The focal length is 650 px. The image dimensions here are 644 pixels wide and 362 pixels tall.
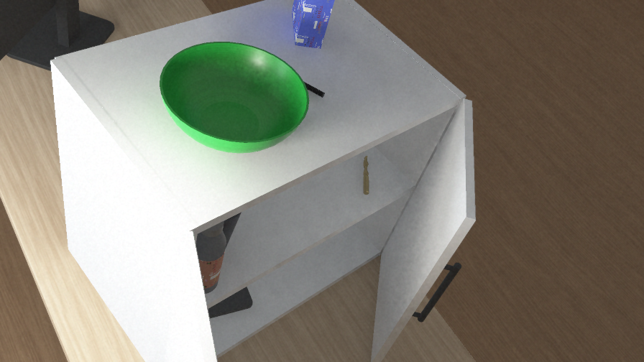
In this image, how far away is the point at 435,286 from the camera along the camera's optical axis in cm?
221.3

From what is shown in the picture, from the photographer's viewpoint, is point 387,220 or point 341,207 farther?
point 387,220

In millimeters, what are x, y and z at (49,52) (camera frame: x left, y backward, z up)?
(606, -1437, 285)

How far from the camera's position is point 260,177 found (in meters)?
0.784

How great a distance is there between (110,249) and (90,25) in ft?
2.566

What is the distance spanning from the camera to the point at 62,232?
1159 mm

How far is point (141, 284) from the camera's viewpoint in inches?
35.39

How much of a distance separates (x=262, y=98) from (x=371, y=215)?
1.542 ft

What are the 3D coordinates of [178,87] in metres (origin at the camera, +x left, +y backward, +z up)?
(0.181, -0.814, 0.118)

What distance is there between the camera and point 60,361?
175.0 centimetres

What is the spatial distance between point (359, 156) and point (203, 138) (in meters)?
0.459

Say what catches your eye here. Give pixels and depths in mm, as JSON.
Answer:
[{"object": "monitor", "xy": [47, 31], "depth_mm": 1481}, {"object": "bowl", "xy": [233, 96], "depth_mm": 859}]

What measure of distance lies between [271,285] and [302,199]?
20.9 cm

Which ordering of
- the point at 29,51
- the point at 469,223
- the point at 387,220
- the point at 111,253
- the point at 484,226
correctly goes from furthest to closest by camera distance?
the point at 484,226 > the point at 29,51 > the point at 387,220 > the point at 111,253 > the point at 469,223

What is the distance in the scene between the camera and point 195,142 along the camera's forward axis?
0.797m

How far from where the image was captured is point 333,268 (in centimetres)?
122.7

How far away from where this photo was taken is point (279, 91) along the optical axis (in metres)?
0.853

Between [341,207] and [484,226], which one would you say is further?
[484,226]
